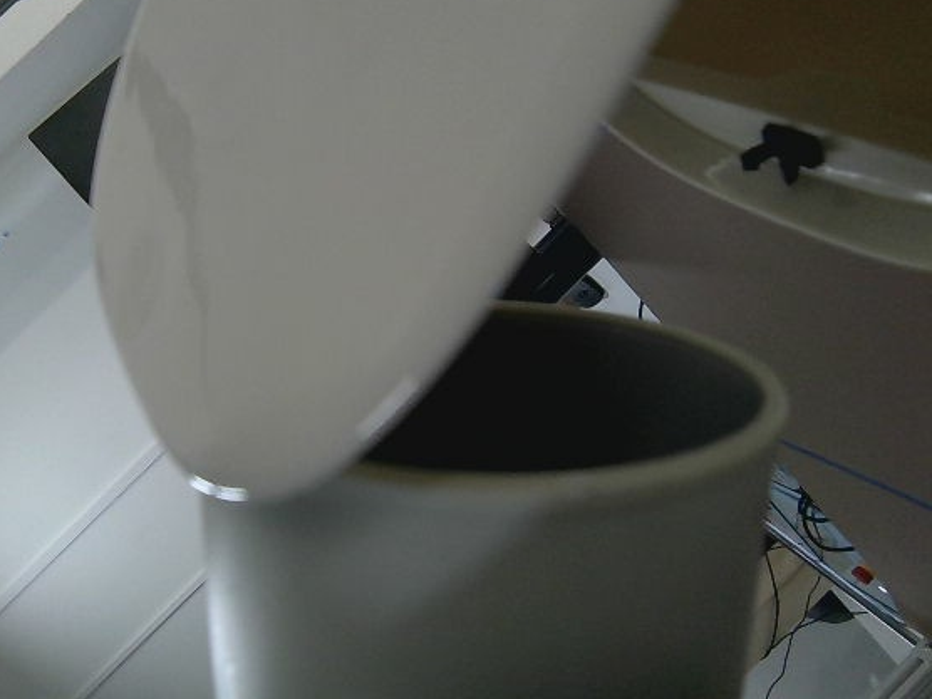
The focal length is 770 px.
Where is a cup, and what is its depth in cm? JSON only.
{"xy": [535, 557], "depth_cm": 8.2}
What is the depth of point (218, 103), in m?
0.099
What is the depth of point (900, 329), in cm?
43.7
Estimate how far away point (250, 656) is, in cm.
9.8
